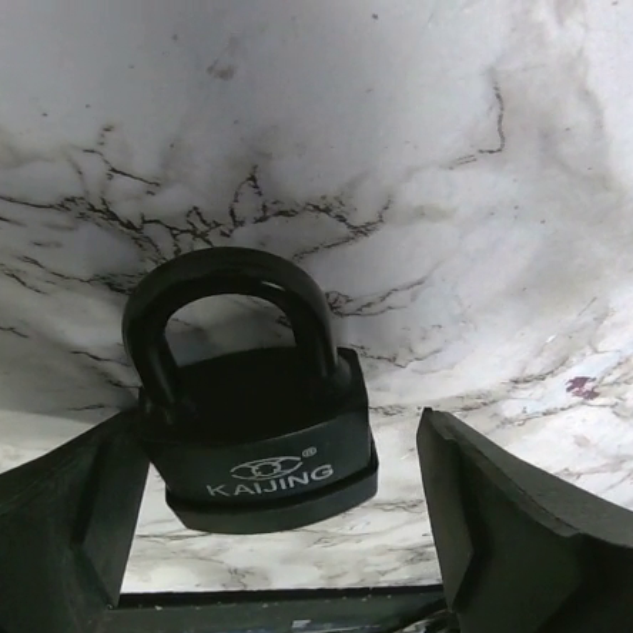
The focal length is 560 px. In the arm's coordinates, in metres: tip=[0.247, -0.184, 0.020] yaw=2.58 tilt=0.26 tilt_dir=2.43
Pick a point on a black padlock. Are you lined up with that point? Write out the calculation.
Black padlock: pixel (260, 442)
Where the gripper would land: (281, 419)
Error right in the picture ≈ -0.008 m
Error up in the picture ≈ 0.022 m (measured parallel to the ground, though from here the point appears below the landing spot)
Picture right, in the arm's axes = (cos(yaw), sin(yaw)) = (cos(2.58), sin(2.58)) = (-0.846, 0.533)
Picture up, in the arm's axes = (-sin(yaw), cos(yaw)) = (-0.533, -0.846)
Move = error right · picture right + error up · picture up = -0.008 · (-0.846, 0.533) + 0.022 · (-0.533, -0.846) = (-0.005, -0.023) m
Goal = tip + move = (0.247, -0.184) + (-0.005, -0.023) = (0.242, -0.207) m
Distance to move = √((-0.005)² + (-0.023)²) = 0.024 m
Lined up (within 0.02 m)? 0.024 ≥ 0.02, so no
